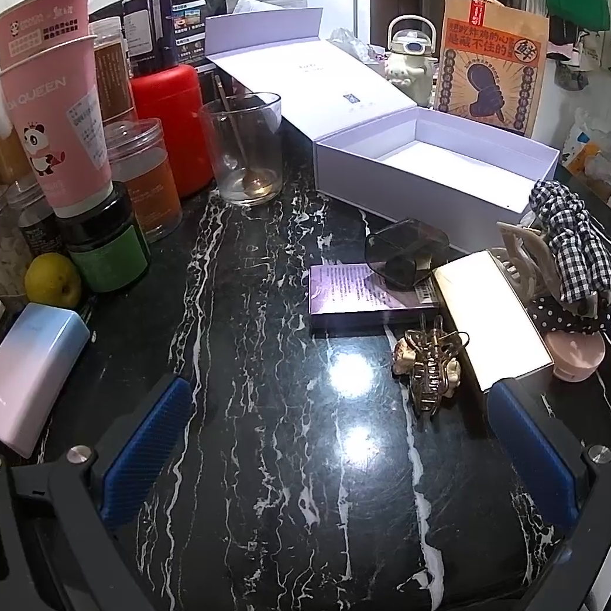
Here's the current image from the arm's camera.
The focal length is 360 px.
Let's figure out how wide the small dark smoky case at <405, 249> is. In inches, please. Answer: 2.2 in
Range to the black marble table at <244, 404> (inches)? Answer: 7.9 in
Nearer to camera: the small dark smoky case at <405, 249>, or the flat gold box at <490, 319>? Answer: the flat gold box
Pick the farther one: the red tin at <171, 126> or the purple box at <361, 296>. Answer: the red tin
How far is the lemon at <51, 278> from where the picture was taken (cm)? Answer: 22.6 cm
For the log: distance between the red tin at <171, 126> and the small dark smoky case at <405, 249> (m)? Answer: 0.282 m
